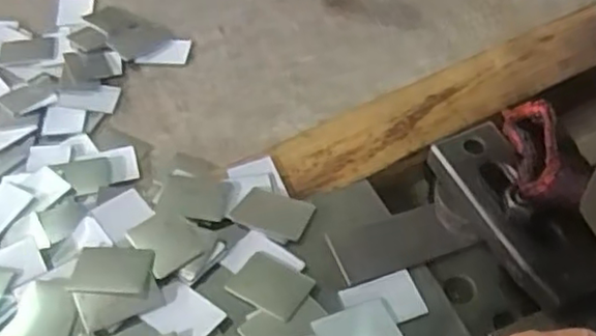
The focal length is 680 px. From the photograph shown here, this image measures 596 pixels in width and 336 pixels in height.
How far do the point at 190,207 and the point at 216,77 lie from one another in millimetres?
192

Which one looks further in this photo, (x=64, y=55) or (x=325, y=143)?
(x=64, y=55)

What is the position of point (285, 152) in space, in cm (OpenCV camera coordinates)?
(-0.9, -1.1, 52.1)

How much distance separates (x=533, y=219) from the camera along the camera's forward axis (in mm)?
406

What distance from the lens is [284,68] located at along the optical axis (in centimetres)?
64.1

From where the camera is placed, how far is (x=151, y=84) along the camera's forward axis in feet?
2.096

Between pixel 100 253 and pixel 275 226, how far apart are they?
0.380 feet

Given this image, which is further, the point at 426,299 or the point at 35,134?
the point at 35,134

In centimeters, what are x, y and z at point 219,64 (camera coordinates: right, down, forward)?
(-7.1, -9.4, 64.6)

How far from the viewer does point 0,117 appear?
61.9 centimetres

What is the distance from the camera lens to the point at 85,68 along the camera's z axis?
2.148 ft

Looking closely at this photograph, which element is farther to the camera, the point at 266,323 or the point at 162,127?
the point at 162,127

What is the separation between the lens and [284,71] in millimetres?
639

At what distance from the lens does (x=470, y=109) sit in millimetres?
546

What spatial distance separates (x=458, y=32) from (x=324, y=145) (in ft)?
0.780

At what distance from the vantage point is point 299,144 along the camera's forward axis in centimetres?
52.5

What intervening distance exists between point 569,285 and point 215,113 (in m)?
0.343

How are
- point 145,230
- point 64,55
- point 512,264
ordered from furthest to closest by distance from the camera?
1. point 64,55
2. point 145,230
3. point 512,264

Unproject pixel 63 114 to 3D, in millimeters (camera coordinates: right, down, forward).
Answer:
(-202, -45, 611)

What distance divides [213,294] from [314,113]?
0.225m

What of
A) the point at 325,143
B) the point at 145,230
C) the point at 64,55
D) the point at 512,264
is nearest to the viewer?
the point at 512,264

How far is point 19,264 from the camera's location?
0.455 meters

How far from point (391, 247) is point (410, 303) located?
0.147 feet
